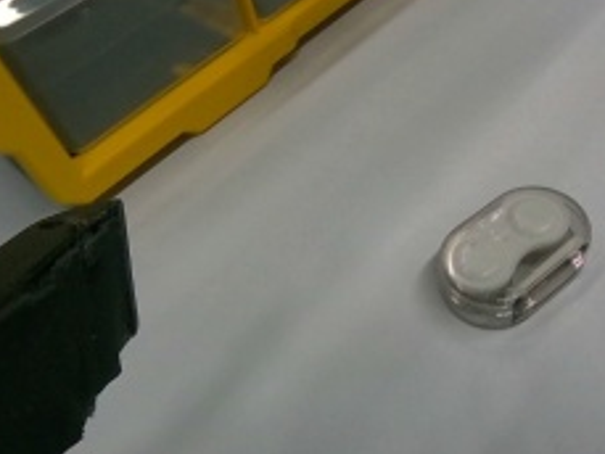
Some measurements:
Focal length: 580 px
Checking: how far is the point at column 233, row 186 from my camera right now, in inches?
About 11 inches
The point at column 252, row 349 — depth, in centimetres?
About 23 centimetres
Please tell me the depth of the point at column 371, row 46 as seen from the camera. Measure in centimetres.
About 33 centimetres
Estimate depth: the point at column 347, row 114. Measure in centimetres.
About 30 centimetres
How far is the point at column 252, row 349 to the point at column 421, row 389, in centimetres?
About 7 centimetres
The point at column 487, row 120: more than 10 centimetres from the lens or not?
Yes
